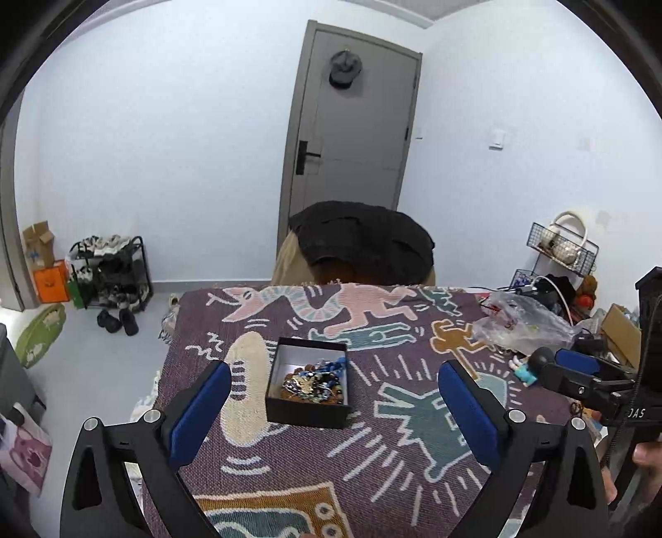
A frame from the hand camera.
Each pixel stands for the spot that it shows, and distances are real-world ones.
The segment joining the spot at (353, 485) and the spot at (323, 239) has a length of 618 millimetres.
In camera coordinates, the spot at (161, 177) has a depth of 1284 millimetres.
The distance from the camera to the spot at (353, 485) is 235 millimetres.
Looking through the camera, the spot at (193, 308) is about 465 millimetres away.
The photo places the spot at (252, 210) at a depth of 1618 millimetres.
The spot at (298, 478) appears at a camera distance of 236 millimetres.
